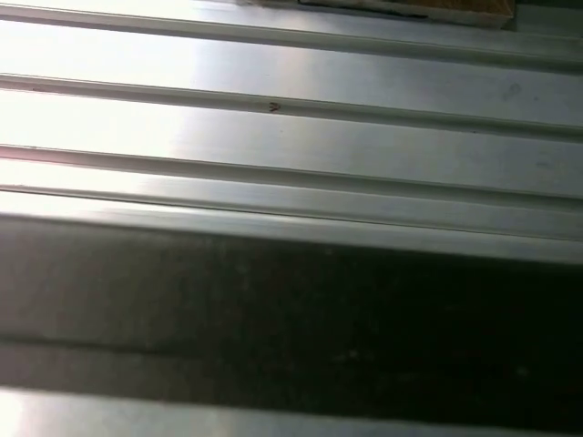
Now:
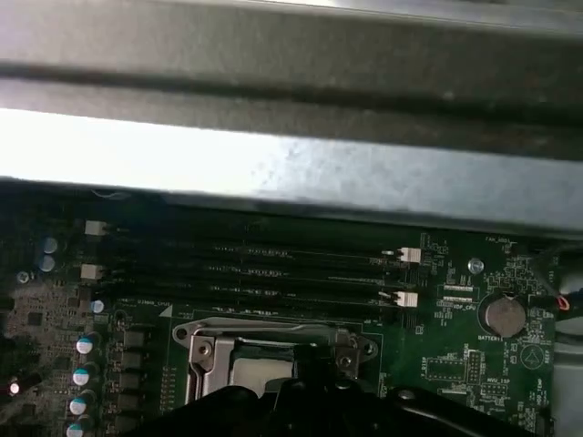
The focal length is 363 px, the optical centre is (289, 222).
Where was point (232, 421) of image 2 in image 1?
out of view
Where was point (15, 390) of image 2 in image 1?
out of view
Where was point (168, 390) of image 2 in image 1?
out of view
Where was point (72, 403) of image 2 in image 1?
out of view
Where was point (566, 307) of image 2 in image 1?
out of view
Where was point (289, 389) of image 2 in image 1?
out of view
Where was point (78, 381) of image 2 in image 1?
out of view
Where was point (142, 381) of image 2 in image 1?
out of view
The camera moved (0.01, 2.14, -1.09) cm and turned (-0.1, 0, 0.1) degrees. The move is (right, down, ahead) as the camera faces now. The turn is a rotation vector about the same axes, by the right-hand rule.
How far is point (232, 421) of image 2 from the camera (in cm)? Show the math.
Same point in image 1: out of view, so can't triangulate
Depth: about 8.6 cm
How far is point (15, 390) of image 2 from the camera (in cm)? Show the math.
Same point in image 1: out of view, so can't triangulate
Depth: about 16.7 cm
